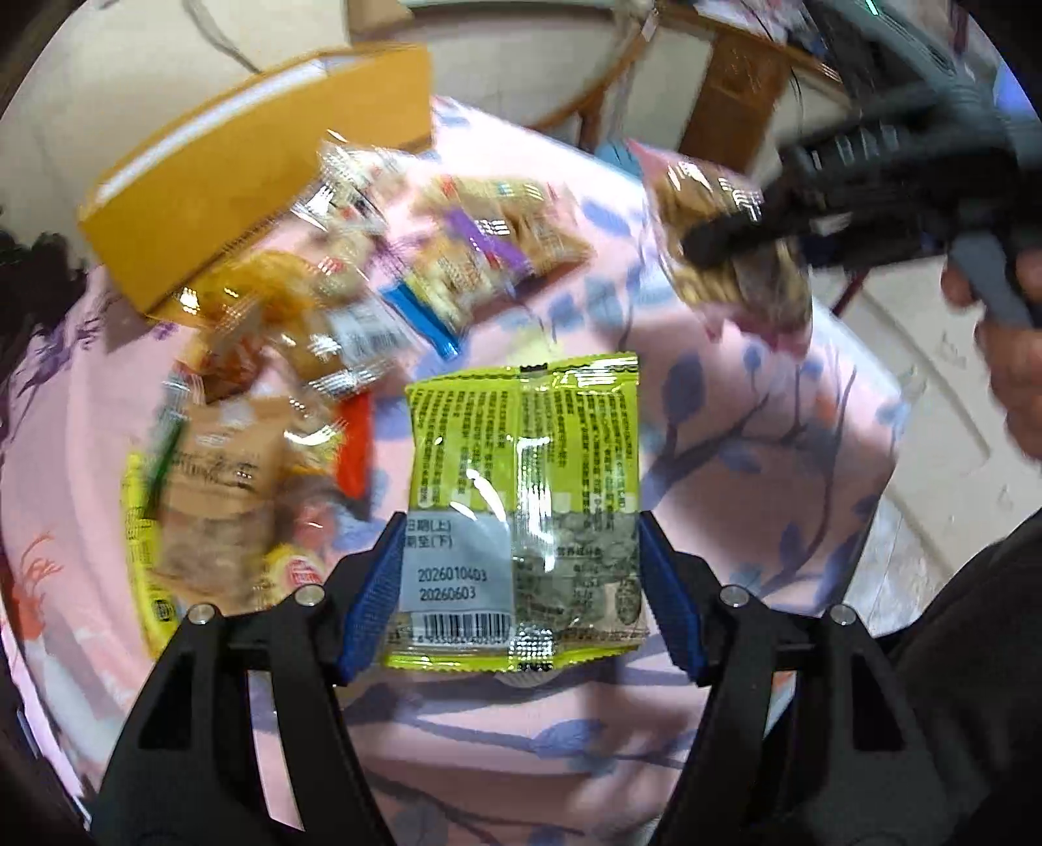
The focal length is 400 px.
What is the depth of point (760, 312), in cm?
15.9
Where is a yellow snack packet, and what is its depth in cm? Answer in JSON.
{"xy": [519, 559], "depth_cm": 10.1}
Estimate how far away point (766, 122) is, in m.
0.654
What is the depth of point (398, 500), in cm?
17.1
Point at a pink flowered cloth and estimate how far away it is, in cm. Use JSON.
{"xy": [765, 453], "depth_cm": 19.2}
